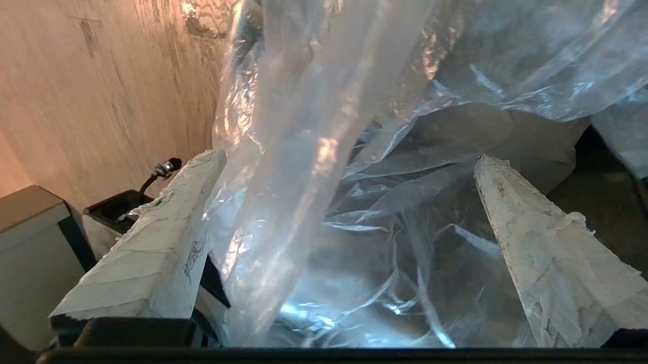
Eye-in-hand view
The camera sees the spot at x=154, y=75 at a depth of 66.9 centimetres.
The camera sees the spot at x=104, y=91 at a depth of 80.1 centimetres.
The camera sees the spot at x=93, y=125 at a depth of 91.9 centimetres.
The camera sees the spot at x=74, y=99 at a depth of 89.7 centimetres.
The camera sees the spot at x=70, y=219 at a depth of 143.9 centimetres.
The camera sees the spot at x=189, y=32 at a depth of 56.4 centimetres.
